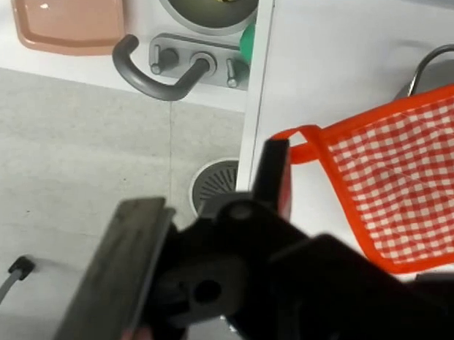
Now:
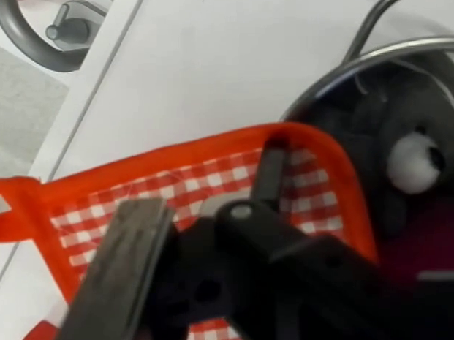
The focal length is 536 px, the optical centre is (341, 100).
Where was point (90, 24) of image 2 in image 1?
[177, 51]
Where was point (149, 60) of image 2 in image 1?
[278, 108]
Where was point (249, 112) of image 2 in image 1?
hidden
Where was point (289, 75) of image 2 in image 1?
[361, 90]
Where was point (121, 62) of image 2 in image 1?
[263, 115]
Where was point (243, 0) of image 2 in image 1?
[320, 57]
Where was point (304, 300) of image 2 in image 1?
on the gripper
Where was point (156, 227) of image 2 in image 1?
on the gripper
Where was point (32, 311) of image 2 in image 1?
hidden
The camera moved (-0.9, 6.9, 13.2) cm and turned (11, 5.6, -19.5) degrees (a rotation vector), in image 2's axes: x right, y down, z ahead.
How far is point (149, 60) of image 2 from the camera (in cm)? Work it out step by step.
In image 1: (278, 108)
Lens distortion: small
Corrected for the turn = (278, 108) rotated by (-11, -5.6, 19.5) degrees = (207, 180)
Parallax in y = 180 - 60 = 120 px
Pixels from centre = 180 - 100 = 80 px
Depth = (focal length * move down - pixels from centre * move ahead) / parallax = (536 * 6.9 - 80 * 13.2) / 120 = (3698.4 - 1056) / 120 = 2642.4 / 120 = 22.0 cm
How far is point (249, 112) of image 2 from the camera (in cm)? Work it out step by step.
In image 1: hidden, so can't triangulate
Estimated depth ≈ 22.2 cm
